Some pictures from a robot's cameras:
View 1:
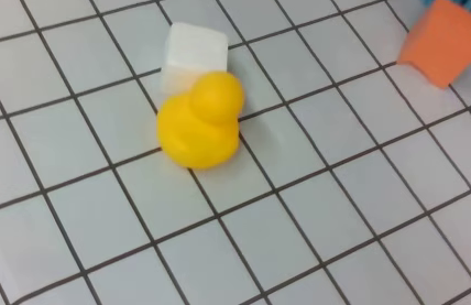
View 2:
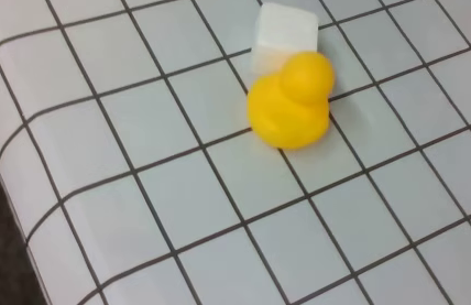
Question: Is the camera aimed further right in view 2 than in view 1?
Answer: no

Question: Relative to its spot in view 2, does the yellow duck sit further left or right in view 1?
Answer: left

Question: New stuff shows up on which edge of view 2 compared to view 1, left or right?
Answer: left

